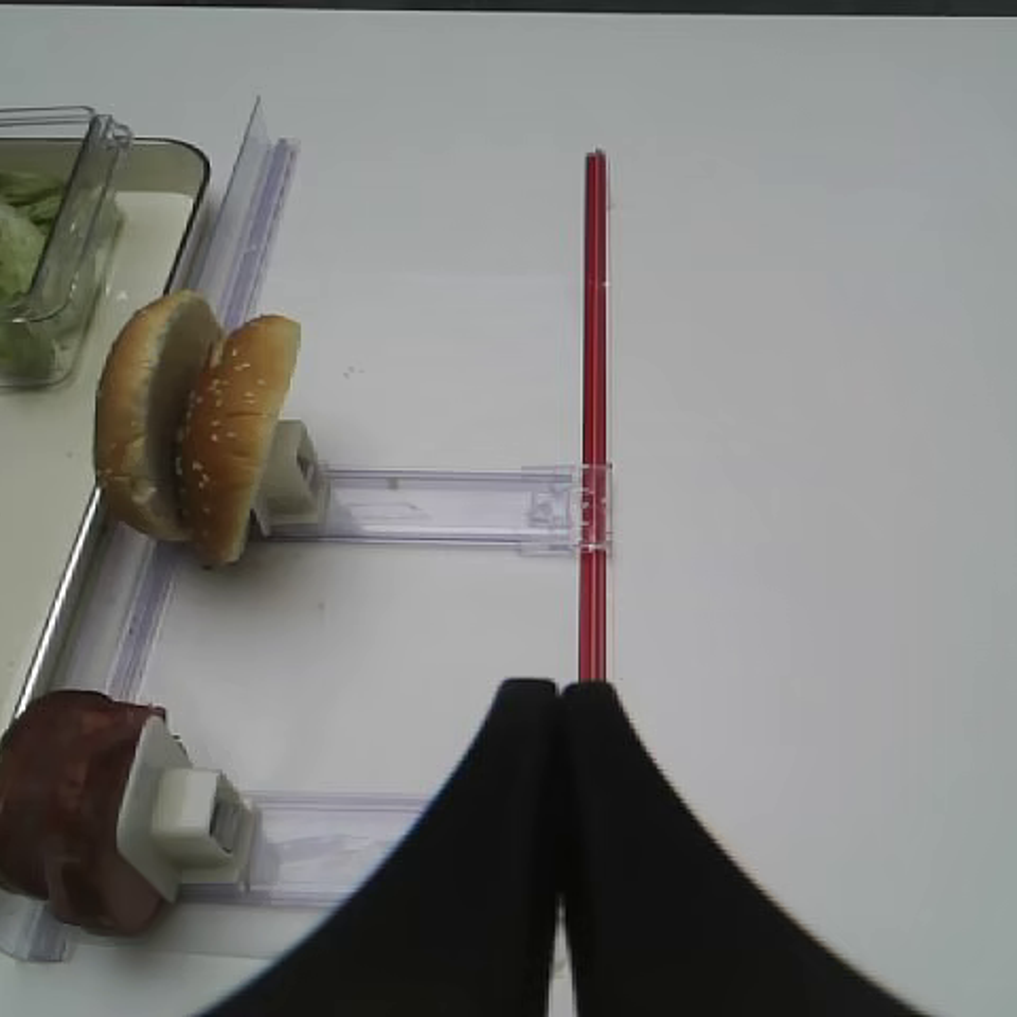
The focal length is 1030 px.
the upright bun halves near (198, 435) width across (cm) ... 3.1
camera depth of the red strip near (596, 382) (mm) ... 450
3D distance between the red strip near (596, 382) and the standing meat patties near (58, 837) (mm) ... 266
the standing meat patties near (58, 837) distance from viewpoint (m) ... 0.275
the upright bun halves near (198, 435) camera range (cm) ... 33.5
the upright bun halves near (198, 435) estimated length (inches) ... 3.3
